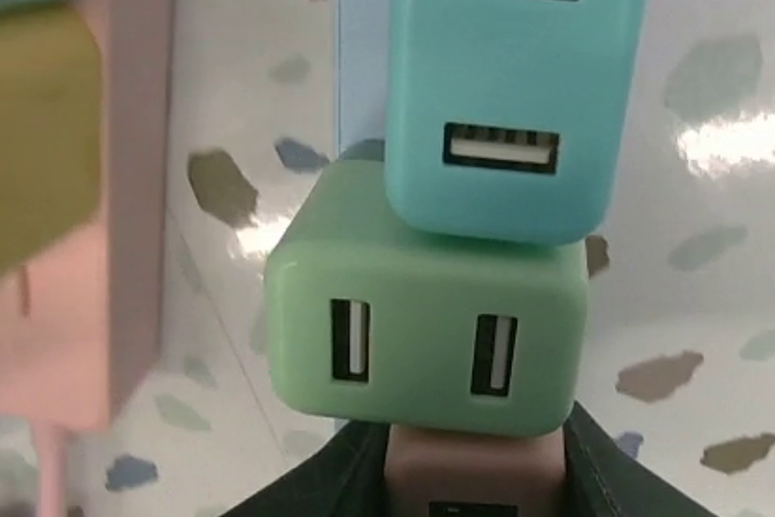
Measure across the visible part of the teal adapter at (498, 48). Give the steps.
Actual size ≈ 2.8 cm
Endpoints: (391, 45), (635, 53)
Size in pixels = √((635 - 391)² + (53 - 45)²) = 244 px
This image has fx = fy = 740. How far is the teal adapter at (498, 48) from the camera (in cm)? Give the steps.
Depth = focal length × actual size / size in pixels = 740 × 2.8 / 244 = 8.5 cm
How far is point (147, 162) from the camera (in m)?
0.153
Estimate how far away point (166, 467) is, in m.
0.208
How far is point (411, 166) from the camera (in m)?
0.089
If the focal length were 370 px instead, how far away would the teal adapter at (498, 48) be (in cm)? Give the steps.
Depth = focal length × actual size / size in pixels = 370 × 2.8 / 244 = 4.2 cm
